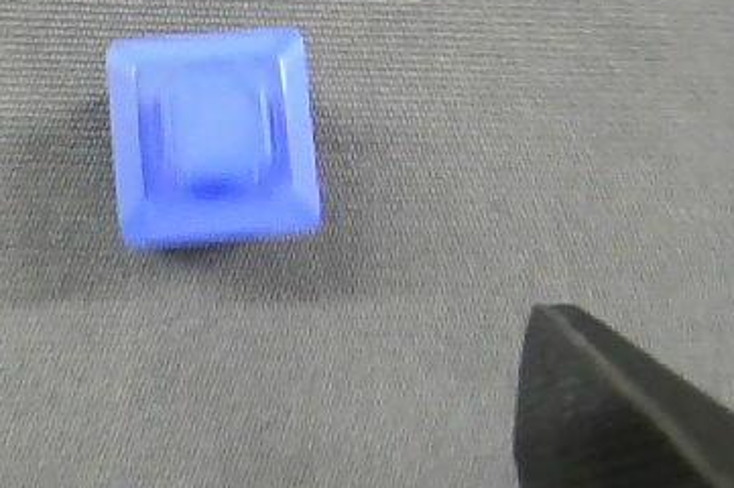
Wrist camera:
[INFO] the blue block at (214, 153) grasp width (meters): 0.044
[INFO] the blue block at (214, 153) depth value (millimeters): 211
